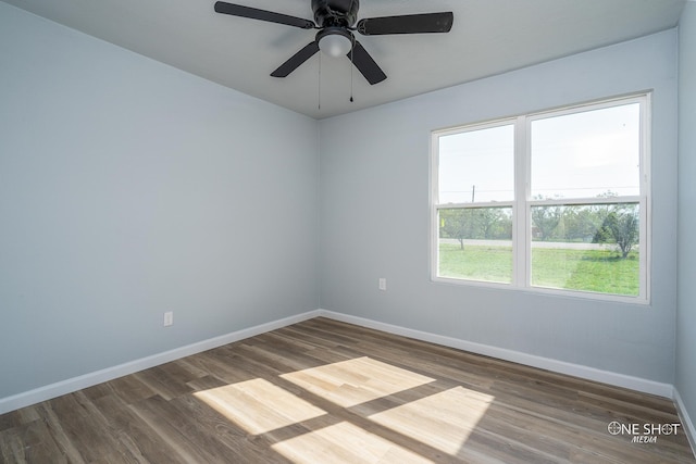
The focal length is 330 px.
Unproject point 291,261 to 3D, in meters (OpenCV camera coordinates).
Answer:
(-0.69, 0.36, 4.05)

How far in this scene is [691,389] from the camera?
1885 millimetres

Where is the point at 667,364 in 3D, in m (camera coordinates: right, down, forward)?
(2.24, 0.93, 2.31)

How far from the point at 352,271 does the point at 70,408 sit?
275 cm

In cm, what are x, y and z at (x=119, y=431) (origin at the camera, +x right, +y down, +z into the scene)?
(-133, 117, 192)

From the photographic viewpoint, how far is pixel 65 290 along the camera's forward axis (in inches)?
91.7

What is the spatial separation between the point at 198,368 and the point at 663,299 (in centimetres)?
356

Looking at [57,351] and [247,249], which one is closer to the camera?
[57,351]

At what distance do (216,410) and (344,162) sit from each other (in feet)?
9.68

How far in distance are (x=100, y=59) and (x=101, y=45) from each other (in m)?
0.11

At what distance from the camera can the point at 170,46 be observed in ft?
8.39

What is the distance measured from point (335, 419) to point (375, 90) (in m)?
2.94

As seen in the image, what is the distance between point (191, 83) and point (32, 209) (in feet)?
5.34

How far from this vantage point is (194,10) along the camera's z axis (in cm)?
213

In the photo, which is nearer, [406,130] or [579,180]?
[579,180]

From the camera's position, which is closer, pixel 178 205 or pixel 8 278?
pixel 8 278

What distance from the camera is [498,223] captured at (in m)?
3.08

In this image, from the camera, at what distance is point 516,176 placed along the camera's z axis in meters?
2.96

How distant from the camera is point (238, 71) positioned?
296 cm

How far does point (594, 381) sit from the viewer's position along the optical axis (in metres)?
2.53

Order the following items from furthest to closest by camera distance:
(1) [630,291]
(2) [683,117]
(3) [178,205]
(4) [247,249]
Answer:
1. (4) [247,249]
2. (3) [178,205]
3. (1) [630,291]
4. (2) [683,117]

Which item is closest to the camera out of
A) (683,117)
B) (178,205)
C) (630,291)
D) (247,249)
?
(683,117)

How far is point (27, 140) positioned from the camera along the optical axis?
2172 millimetres
